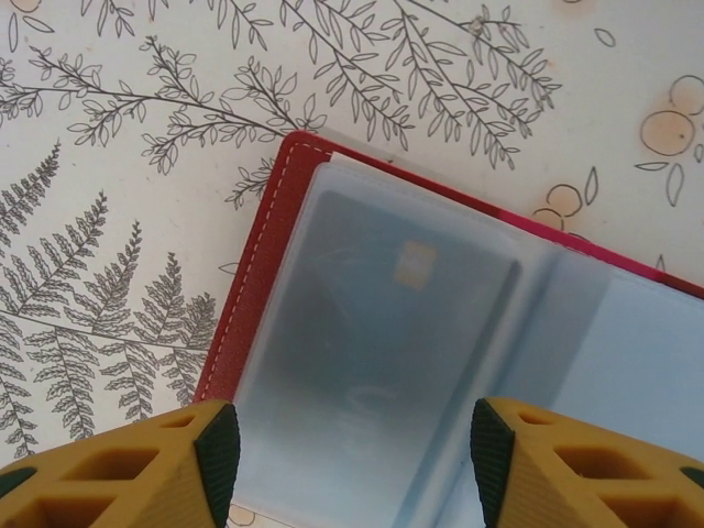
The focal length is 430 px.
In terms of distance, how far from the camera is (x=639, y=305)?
0.352 ft

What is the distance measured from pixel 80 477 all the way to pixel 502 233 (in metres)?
0.096

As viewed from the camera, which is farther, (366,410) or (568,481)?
(366,410)

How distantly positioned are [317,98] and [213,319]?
0.067 meters

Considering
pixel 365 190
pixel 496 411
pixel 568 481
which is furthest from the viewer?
pixel 365 190

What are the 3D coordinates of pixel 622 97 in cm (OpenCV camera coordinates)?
(6.7, -4.2, 10.8)

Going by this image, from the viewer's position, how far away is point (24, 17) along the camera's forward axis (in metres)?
0.116

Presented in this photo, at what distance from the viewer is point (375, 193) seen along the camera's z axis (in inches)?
4.14

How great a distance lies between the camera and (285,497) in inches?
4.71

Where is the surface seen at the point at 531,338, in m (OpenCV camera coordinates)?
(0.045, 0.019, 0.109)

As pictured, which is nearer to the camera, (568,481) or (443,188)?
(568,481)

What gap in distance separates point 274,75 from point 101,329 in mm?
87

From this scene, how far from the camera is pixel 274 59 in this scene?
0.112 m

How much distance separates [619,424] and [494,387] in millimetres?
35

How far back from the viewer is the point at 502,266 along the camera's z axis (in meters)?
0.106

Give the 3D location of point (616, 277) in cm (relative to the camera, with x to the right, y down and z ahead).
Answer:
(6.5, 0.4, 10.6)

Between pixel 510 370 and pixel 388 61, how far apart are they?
0.085m

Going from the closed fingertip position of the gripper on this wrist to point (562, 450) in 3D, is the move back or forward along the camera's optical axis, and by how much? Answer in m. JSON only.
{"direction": "back", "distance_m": 0.023}

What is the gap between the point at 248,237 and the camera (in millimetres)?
118

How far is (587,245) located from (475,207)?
3.1 cm

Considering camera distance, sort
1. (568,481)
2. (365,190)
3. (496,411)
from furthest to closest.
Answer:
1. (365,190)
2. (496,411)
3. (568,481)

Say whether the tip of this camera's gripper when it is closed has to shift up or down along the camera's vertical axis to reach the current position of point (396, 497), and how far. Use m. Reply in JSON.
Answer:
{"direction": "down", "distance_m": 0.030}

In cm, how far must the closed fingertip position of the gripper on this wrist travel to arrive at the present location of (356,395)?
1.9

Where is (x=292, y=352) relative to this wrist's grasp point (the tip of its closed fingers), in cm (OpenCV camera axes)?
(-1.6, -1.1, 1.8)

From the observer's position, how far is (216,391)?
121 mm

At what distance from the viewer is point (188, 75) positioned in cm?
11.4
